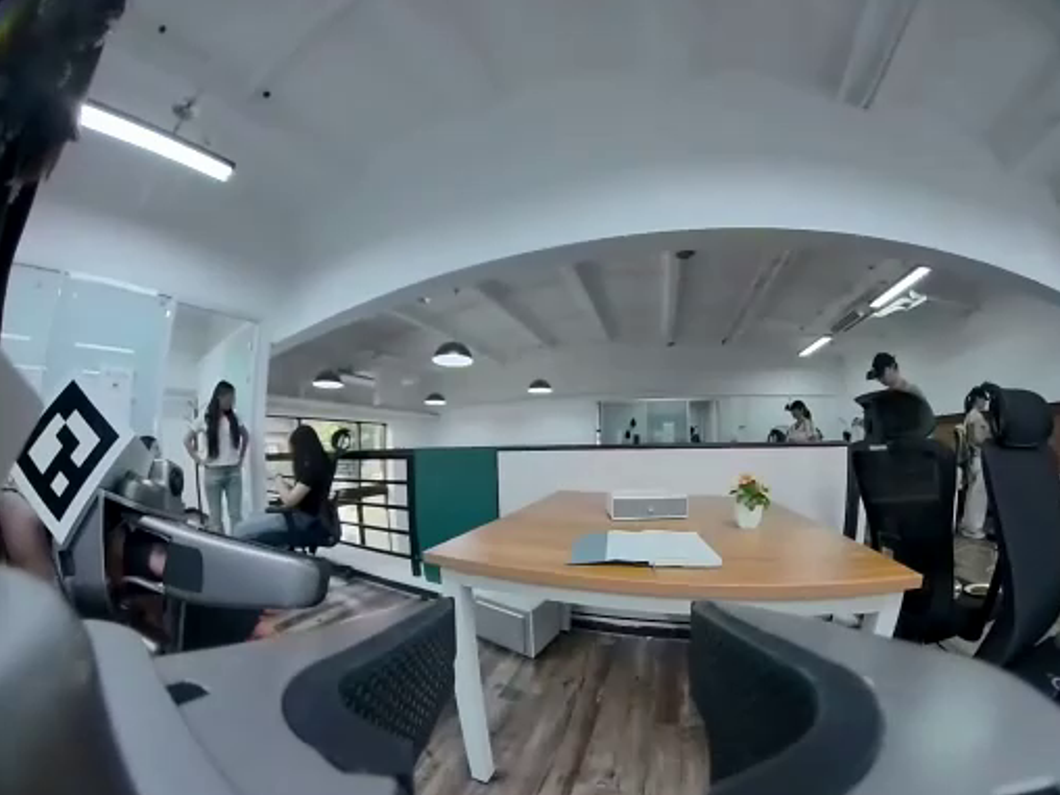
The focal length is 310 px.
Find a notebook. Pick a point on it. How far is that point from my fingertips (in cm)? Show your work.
Where the fingertips would meet: pixel (542, 593), depth ~ 10.7 cm
Notebook: pixel (645, 551), depth ~ 63.6 cm
Forward = object depth - fingertip depth = 63.6 - 10.7 = 52.9 cm
Right of the fingertips ~ 18.4 cm
Down from the fingertips ~ 17.2 cm
Total distance = sqrt(forward**2 + right**2 + down**2) = sqrt(52.9**2 + 18.4**2 + 17.2**2) = 58.6 cm
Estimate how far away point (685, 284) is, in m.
4.326
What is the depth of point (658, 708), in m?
0.992
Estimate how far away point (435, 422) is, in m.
6.458
